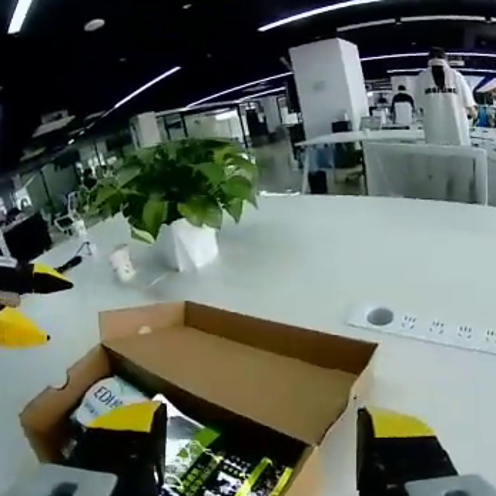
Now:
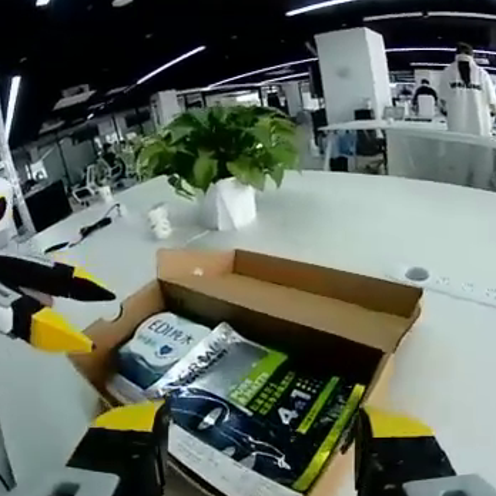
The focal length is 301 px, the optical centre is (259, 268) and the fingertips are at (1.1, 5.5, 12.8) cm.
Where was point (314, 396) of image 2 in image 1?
[240, 480]
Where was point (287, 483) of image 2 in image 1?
out of view
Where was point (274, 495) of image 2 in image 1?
out of view
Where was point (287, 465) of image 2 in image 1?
out of view
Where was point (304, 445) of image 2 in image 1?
out of view
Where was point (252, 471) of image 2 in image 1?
out of view
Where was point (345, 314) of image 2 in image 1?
[293, 375]
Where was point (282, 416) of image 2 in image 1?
out of view
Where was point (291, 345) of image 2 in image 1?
[225, 420]
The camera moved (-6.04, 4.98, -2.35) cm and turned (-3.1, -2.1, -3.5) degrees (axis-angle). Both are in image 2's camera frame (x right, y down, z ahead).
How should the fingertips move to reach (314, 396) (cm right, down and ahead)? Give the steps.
In image 1: (240, 480)
Lens distortion: too large to triangulate
Depth ≈ 22.3 cm
Right of the camera ≈ 4.4 cm
Down from the camera ≈ 10.2 cm
Offset = (right, down, depth) − fingertips = (4.4, 10.2, 22.3) − (1.1, 5.5, 12.8) = (3.3, 4.7, 9.5) cm
Between the fingers? no
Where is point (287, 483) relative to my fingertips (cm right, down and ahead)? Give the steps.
In image 1: out of view, so can't triangulate
Depth ≈ 15.4 cm
Right of the camera ≈ 1.8 cm
Down from the camera ≈ 13.6 cm
Offset = (right, down, depth) − fingertips = (1.8, 13.6, 15.4) − (1.1, 5.5, 12.8) = (0.7, 8.1, 2.6) cm
Between the fingers? no
